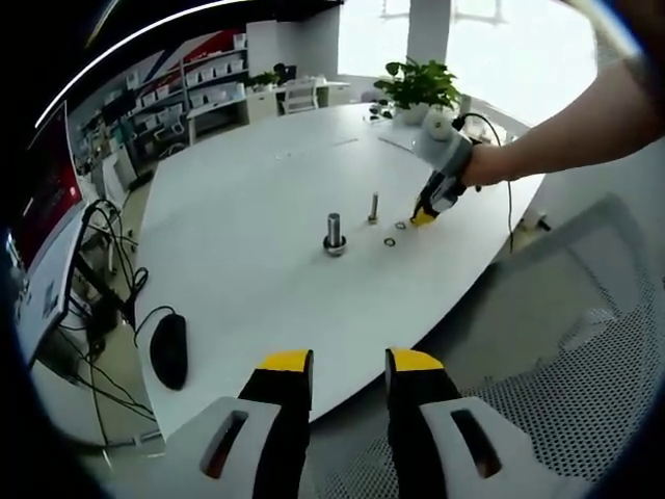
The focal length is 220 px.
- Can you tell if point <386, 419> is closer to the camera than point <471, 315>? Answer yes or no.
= yes
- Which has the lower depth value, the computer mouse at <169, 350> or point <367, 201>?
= computer mouse at <169, 350>
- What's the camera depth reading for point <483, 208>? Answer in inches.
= 17.6
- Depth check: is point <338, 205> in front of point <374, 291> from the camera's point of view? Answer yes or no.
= no
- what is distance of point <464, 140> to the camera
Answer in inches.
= 9.2
